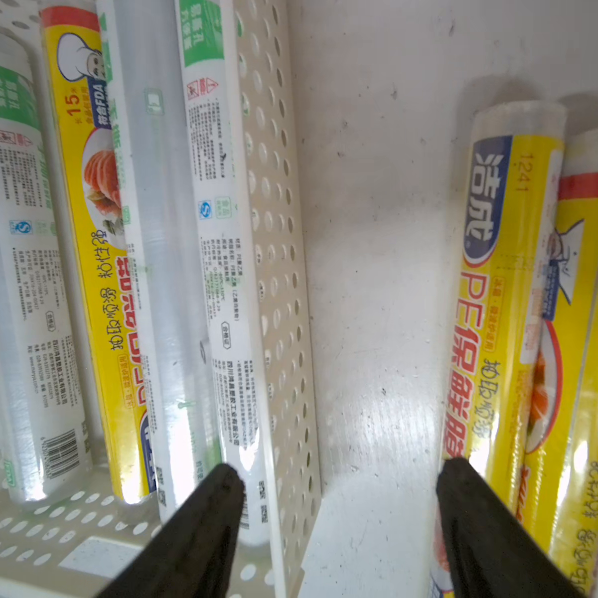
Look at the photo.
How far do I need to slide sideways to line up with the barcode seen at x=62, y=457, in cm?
left by 20.2

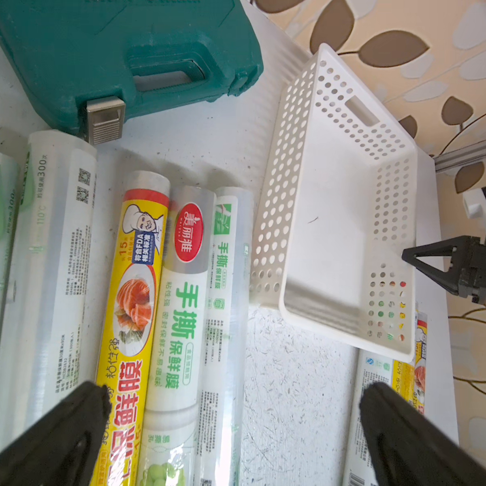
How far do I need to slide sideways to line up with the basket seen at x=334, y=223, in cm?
right by 16.4

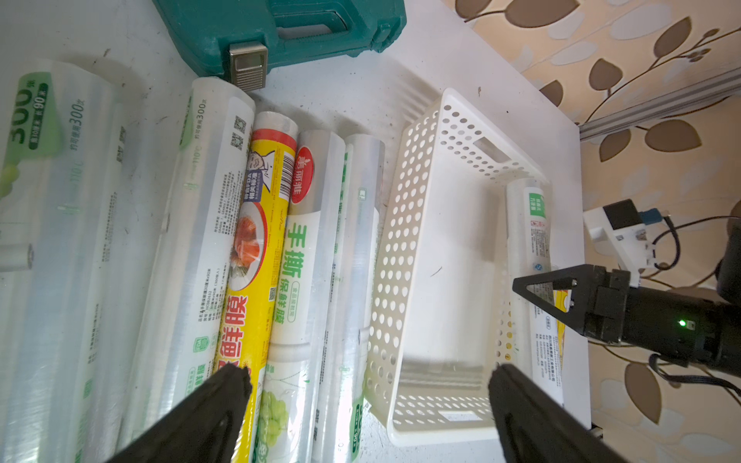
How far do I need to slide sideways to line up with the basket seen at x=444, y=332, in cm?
right by 10.5

